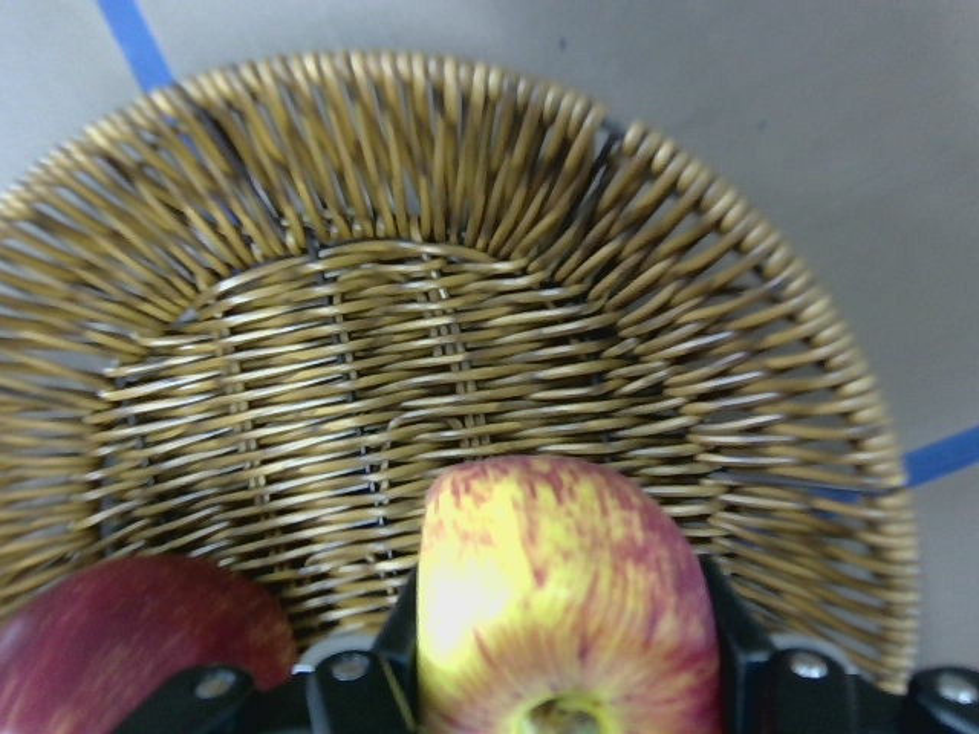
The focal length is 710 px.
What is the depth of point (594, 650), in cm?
11.6
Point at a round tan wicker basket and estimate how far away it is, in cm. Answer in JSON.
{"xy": [311, 282], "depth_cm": 20.6}
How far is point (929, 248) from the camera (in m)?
0.202
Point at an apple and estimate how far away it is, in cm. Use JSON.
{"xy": [566, 615], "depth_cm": 11.6}
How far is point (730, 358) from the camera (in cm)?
18.4
